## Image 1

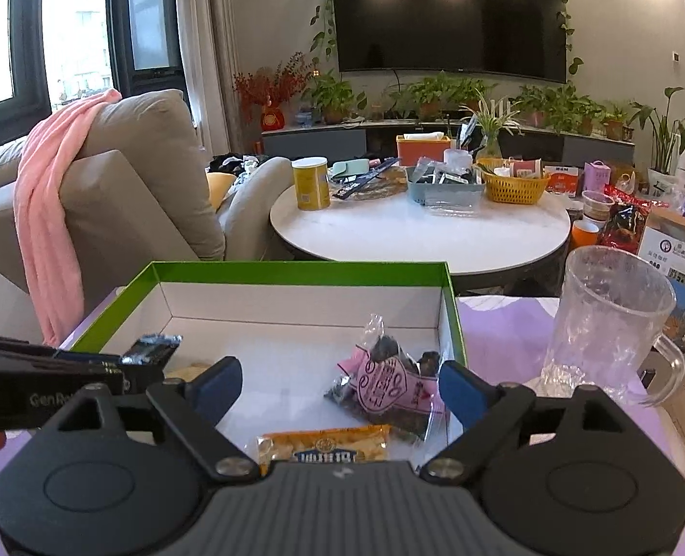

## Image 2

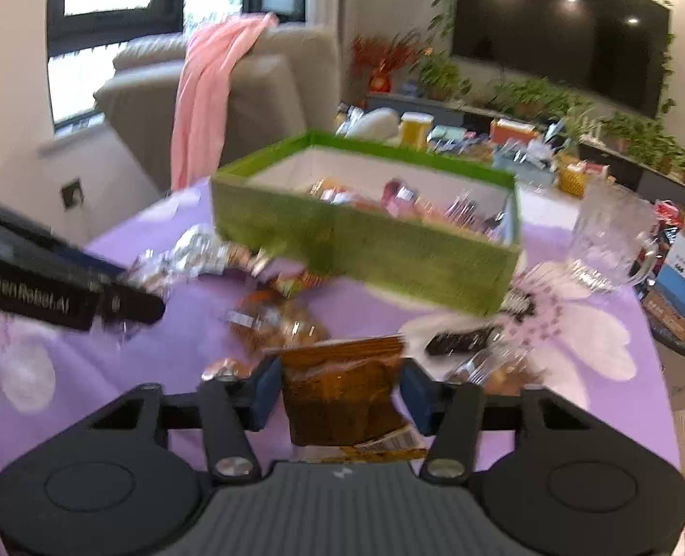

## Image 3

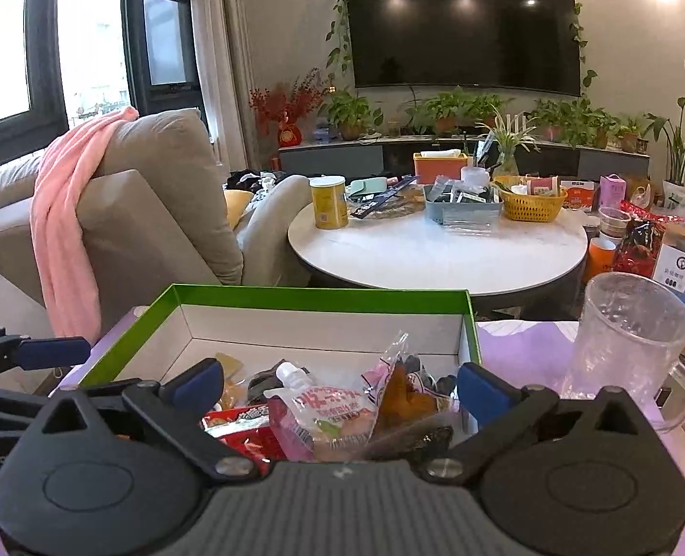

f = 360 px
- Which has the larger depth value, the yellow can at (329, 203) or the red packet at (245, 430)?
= yellow can
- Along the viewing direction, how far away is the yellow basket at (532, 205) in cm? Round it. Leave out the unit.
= 77
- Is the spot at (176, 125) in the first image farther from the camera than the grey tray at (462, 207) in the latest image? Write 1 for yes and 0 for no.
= 0
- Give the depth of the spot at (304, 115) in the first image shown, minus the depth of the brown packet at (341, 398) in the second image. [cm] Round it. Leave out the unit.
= 206
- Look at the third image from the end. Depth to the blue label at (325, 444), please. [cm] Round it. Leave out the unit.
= 17
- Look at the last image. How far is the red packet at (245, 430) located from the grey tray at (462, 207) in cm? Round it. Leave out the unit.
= 69
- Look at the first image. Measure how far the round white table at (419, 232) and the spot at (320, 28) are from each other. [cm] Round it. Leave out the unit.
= 200
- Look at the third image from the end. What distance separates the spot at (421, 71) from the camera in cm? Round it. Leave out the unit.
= 204
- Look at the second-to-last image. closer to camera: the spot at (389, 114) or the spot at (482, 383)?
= spot at (482, 383)
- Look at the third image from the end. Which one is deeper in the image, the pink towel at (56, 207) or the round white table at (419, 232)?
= round white table
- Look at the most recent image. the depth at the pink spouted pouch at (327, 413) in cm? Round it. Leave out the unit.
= 20
